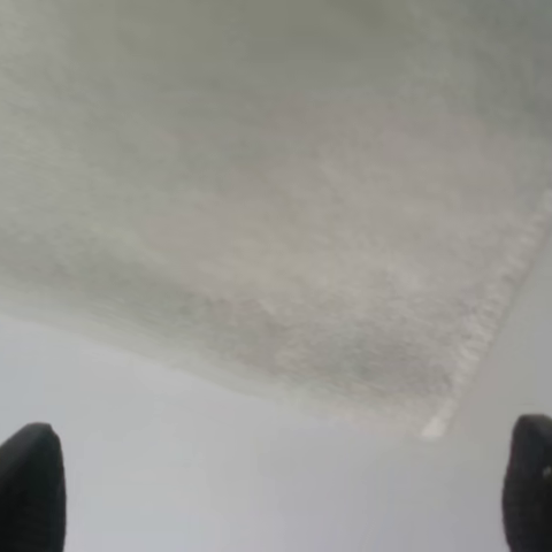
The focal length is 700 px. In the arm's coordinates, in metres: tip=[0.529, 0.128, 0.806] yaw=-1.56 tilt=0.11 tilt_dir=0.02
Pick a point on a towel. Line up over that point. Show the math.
Towel: at (228, 196)
Spot straight below the gripper: (267, 315)
Gap right in the image ≈ -0.011 m
Gap up in the image ≈ 0.033 m
Image right, in the arm's axes = (cos(yaw), sin(yaw)) = (cos(-1.56), sin(-1.56)) = (0.011, -1.000)
Image up, in the arm's axes = (-sin(yaw), cos(yaw)) = (1.000, 0.011)
Move = gap right × image right + gap up × image up = -0.011 × (0.011, -1.000) + 0.033 × (1.000, 0.011) = (0.033, 0.011) m
Goal = tip + move = (0.529, 0.128) + (0.033, 0.011) = (0.562, 0.139) m
Length of the move = √(0.033² + 0.011²) = 0.035 m
Already lined up (within 0.02 m)? 0.035 ≥ 0.02, so no
